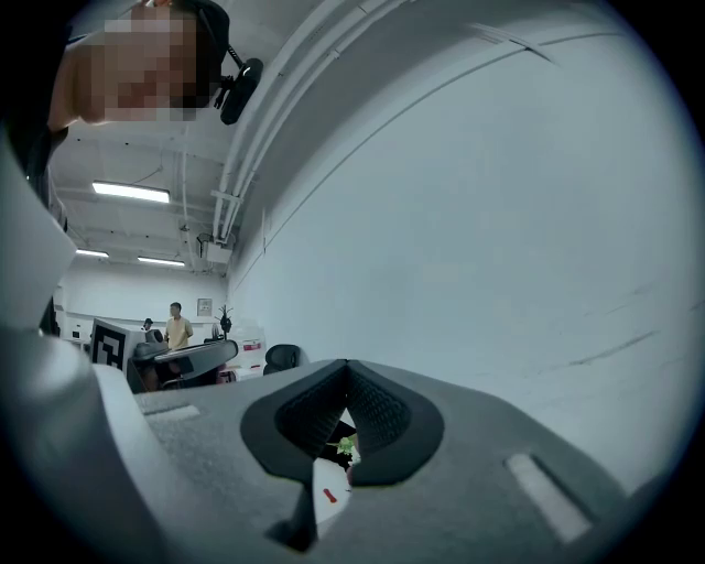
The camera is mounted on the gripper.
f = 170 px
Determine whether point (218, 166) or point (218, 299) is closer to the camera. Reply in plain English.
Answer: For point (218, 166) versus point (218, 299), closer to the camera is point (218, 166).
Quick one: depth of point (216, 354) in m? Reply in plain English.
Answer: The estimated depth of point (216, 354) from the camera is 0.16 m.
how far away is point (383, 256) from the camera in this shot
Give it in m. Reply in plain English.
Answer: From the viewpoint of this photo, point (383, 256) is 0.62 m away.
